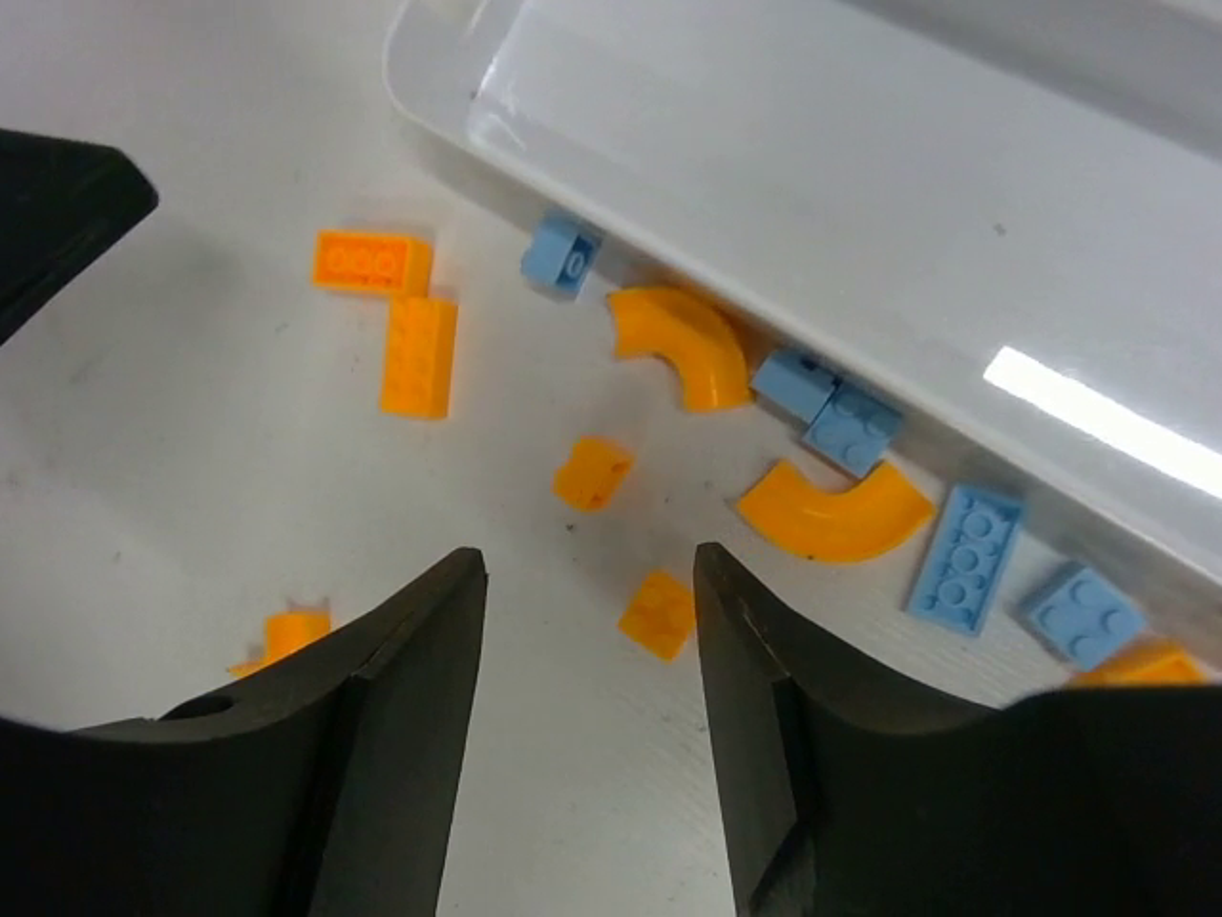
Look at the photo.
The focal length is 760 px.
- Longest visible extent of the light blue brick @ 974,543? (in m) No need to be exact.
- 0.03 meters
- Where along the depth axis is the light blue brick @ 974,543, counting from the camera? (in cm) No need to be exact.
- 16 centimeters
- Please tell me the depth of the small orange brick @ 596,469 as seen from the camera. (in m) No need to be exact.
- 0.19 meters
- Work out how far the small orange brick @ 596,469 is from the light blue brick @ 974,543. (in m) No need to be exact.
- 0.09 meters
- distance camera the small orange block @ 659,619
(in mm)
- 183 millimeters
